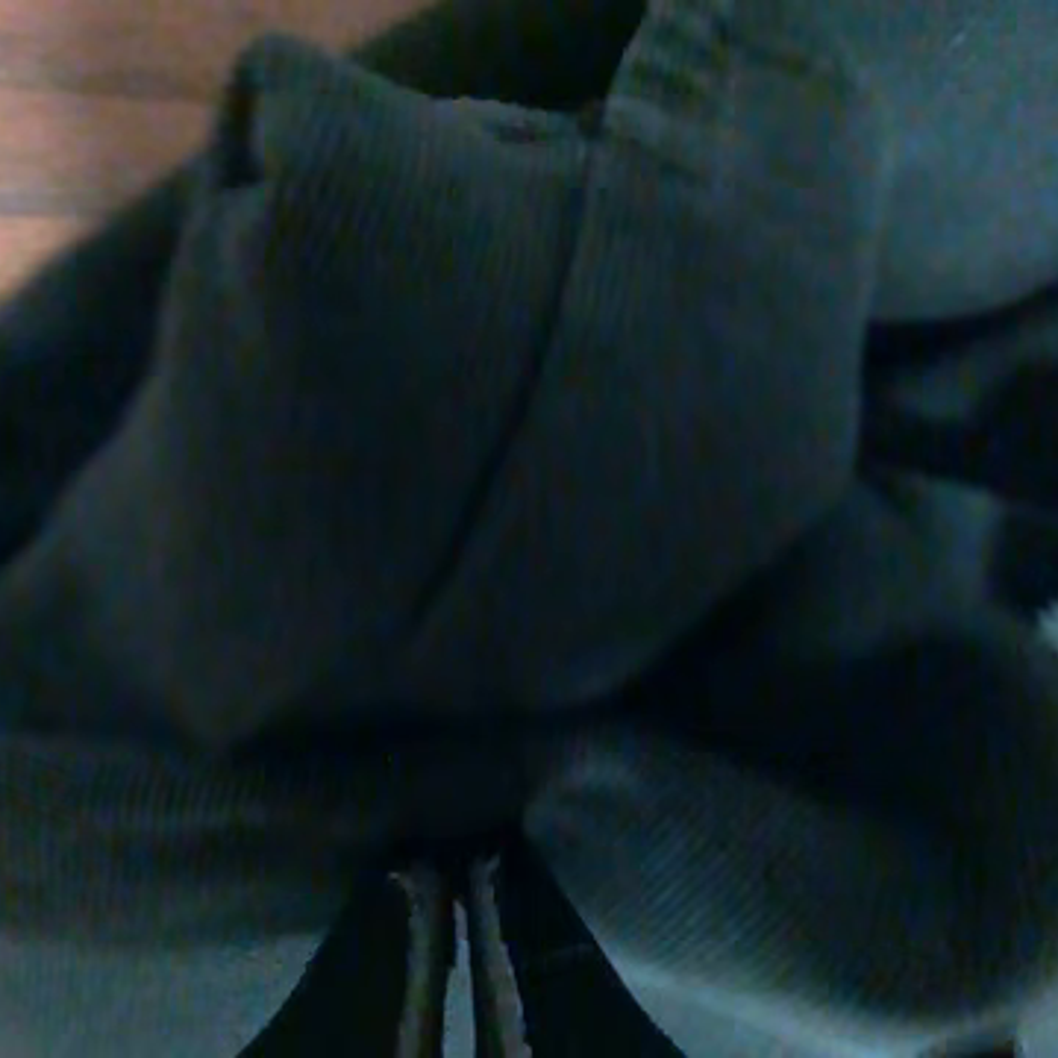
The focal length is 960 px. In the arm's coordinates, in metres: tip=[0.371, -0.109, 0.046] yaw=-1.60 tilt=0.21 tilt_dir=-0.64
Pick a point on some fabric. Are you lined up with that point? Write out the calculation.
Fabric: pixel (606, 480)
Going straight down, the gripper lands at: (412, 651)
Error right in the picture ≈ 0.021 m
Error up in the picture ≈ 0.034 m
Picture right, in the arm's axes = (cos(yaw), sin(yaw)) = (cos(-1.60), sin(-1.60)) = (-0.029, -1.000)
Picture up, in the arm's axes = (-sin(yaw), cos(yaw)) = (1.000, -0.029)
Move = error right · picture right + error up · picture up = 0.021 · (-0.029, -1.000) + 0.034 · (1.000, -0.029) = (0.033, -0.022) m
Target = tip + move = (0.371, -0.109) + (0.033, -0.022) = (0.404, -0.131) m
Distance to move = √(0.033² + (-0.022)²) = 0.040 m
Lined up (within 0.02 m)? 0.040 ≥ 0.02, so no
